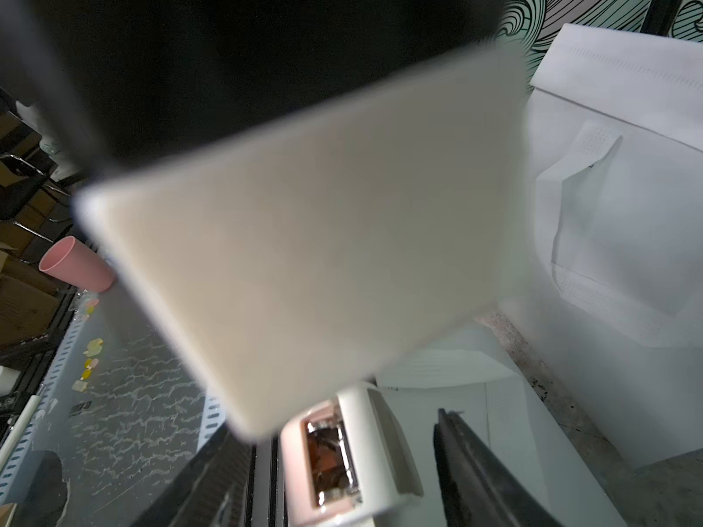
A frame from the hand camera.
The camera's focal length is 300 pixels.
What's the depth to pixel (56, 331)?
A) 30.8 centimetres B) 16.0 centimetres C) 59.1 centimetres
C
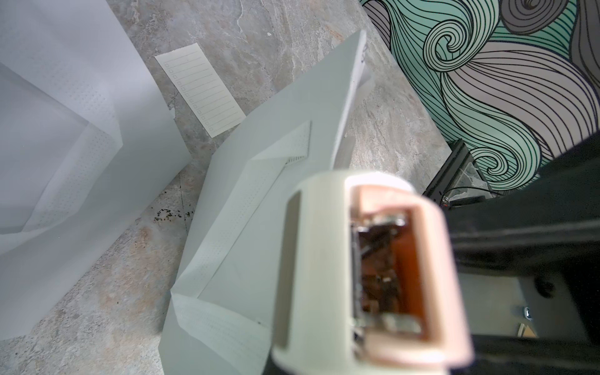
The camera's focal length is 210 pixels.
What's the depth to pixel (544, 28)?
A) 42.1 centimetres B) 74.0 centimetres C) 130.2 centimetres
A
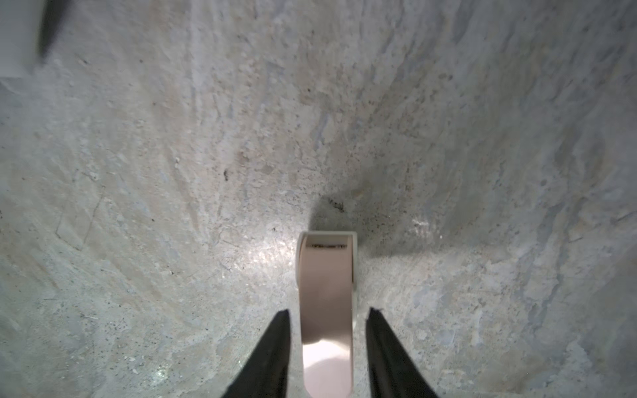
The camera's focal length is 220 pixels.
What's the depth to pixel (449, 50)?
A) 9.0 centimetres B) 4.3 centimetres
A
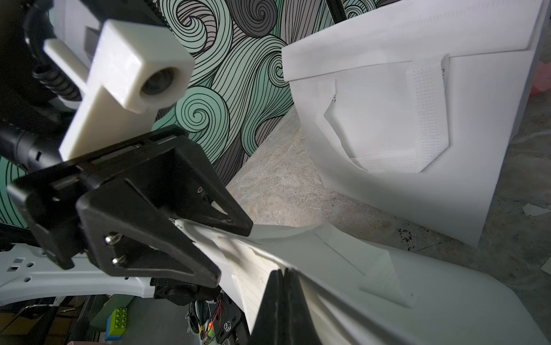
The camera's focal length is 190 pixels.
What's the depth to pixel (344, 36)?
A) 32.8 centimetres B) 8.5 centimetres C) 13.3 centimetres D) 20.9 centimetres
D
